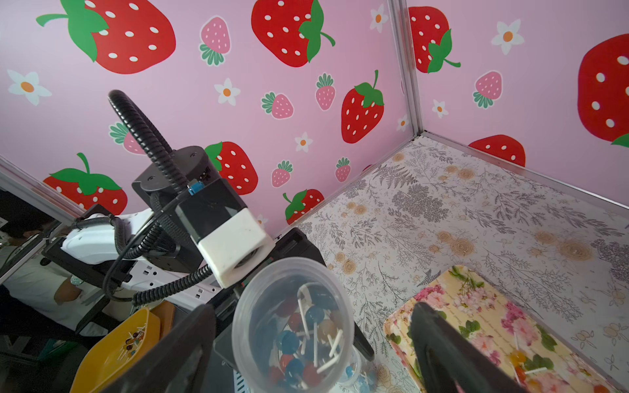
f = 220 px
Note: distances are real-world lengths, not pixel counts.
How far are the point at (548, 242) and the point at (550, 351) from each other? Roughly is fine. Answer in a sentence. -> Going straight from the point at (548, 242) to the point at (550, 351) covers 0.19 m.
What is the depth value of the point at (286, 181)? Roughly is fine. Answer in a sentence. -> The point at (286, 181) sits 0.77 m from the camera.
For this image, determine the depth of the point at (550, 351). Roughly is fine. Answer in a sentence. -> The point at (550, 351) sits 0.34 m from the camera.
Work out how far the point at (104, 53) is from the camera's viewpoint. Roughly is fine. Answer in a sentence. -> The distance from the camera to the point at (104, 53) is 0.47 m.
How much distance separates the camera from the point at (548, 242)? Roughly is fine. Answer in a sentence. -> From where the picture was taken, the point at (548, 242) is about 0.43 m away.
